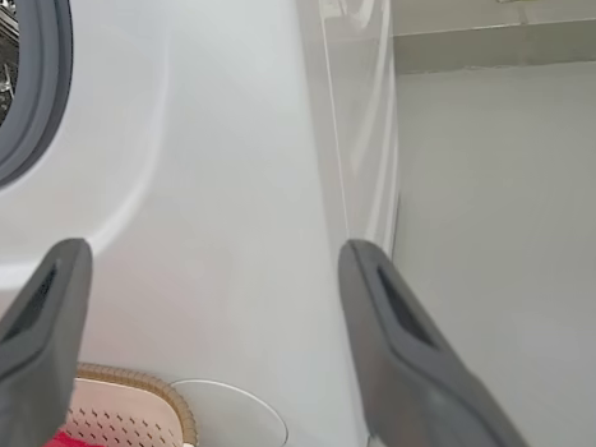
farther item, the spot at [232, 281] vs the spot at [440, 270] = spot at [440, 270]
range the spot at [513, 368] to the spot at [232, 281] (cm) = 33
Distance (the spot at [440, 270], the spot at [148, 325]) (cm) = 38
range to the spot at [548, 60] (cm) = 103
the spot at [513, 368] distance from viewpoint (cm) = 62
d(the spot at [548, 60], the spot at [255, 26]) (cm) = 87
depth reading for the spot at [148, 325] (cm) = 45
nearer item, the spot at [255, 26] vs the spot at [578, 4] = spot at [255, 26]
